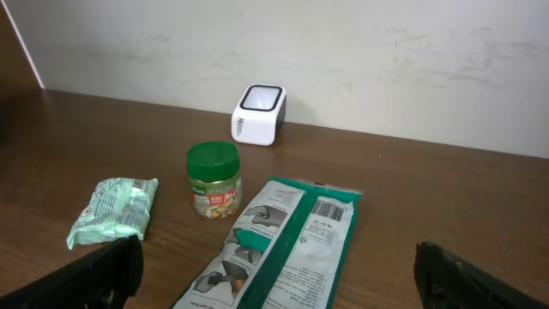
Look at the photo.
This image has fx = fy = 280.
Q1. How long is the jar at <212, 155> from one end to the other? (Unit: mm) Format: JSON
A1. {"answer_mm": 98}

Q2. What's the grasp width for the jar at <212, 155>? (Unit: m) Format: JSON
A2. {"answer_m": 0.062}

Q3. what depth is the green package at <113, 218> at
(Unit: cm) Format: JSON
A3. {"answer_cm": 31.7}

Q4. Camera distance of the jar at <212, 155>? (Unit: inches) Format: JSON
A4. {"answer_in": 13.4}

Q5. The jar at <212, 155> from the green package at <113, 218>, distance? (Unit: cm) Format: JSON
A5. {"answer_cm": 13.2}

